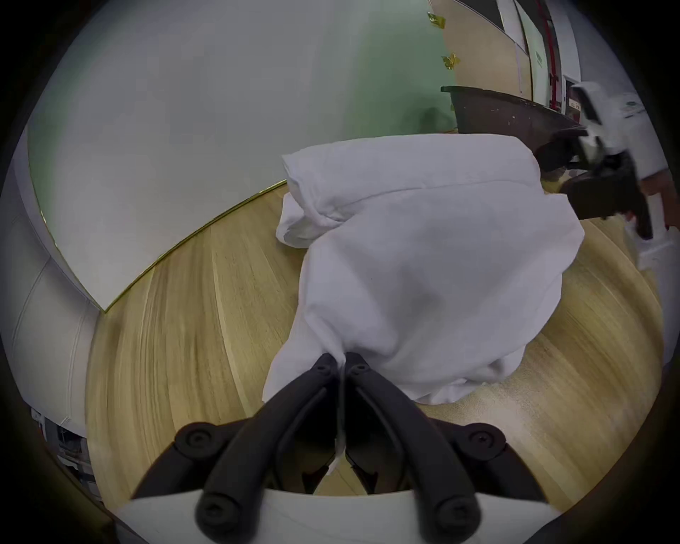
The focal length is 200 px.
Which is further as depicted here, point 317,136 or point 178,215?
point 317,136

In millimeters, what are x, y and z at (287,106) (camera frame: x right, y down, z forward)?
(-95, -298, 272)

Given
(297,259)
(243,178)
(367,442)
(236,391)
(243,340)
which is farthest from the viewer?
(243,178)

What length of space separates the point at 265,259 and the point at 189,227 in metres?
0.215

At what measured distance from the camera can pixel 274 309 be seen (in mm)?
163

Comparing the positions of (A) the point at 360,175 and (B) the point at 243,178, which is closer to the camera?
(A) the point at 360,175

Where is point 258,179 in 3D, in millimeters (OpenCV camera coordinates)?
(-148, -169, 320)

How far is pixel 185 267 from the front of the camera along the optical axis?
24.0cm

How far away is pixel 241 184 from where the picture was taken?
0.308 m

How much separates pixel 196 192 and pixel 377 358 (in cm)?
36.4

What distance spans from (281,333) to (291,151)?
1.076 ft

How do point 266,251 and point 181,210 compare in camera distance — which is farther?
point 181,210

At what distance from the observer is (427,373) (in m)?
0.098

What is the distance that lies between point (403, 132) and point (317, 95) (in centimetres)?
24.3

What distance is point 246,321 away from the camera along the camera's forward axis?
0.527 feet

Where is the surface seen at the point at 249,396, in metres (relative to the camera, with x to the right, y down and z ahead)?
(-0.064, 0.088, 0.116)

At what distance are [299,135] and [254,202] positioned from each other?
0.151m

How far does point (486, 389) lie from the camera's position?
0.093 m

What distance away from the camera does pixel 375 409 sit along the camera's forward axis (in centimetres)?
6.2

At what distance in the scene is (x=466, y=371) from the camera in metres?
0.093

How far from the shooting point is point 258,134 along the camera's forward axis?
277 mm

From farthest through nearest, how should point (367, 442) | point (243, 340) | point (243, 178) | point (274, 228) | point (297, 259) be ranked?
point (243, 178), point (274, 228), point (297, 259), point (243, 340), point (367, 442)

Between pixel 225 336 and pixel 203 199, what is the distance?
263 millimetres
